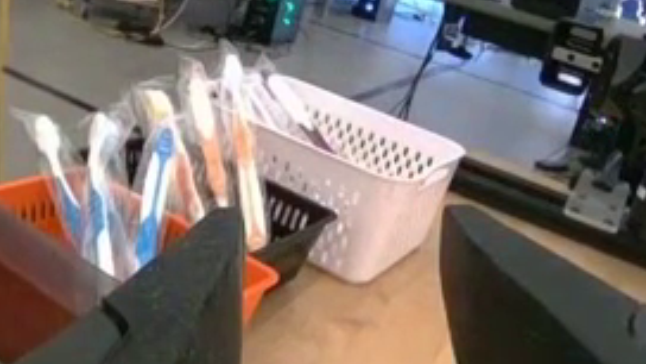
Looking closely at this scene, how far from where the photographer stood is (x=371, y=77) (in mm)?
4547

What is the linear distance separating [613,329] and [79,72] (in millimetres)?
3810

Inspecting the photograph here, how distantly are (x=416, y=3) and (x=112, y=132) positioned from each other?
224.45 inches

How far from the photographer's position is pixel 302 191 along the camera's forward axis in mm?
534

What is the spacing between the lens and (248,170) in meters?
0.513

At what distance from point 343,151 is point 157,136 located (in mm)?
230

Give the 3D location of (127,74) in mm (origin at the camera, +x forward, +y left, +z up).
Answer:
(3813, 998, 542)

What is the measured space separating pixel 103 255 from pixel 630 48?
401mm

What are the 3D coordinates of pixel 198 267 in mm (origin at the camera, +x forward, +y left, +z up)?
(84, 14, -9)

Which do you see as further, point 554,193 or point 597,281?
point 554,193

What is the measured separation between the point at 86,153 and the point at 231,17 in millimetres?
4535

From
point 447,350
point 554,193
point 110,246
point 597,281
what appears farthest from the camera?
point 554,193

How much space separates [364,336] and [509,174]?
0.391 metres

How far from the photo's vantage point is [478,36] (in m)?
1.282

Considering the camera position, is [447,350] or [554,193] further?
[554,193]

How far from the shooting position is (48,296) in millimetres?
334

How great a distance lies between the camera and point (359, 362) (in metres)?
0.465

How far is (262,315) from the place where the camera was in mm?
482

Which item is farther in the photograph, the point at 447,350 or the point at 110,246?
the point at 447,350

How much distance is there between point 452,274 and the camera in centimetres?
10.2

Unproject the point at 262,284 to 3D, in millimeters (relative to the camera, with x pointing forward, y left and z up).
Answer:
(400, 32, -51)

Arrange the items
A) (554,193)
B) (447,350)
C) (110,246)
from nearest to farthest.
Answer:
(110,246), (447,350), (554,193)

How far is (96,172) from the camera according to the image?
0.452 meters
